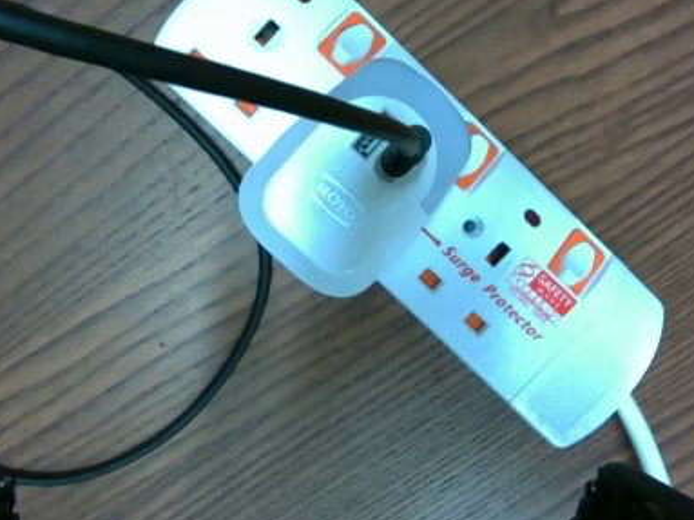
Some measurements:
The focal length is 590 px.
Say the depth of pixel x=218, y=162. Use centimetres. about 22.0 centimetres
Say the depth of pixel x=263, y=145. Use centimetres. about 19.6 centimetres
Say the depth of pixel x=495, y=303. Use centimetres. about 20.8 centimetres
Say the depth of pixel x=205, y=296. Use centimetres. about 22.7 centimetres
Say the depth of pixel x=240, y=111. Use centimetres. about 19.7 centimetres
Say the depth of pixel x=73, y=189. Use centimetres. about 22.0 centimetres
